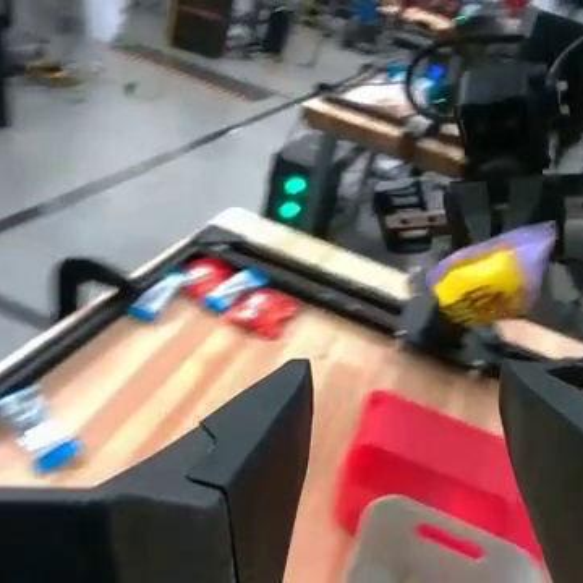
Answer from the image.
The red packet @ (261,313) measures 67 mm across.
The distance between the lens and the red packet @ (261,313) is 671 mm.
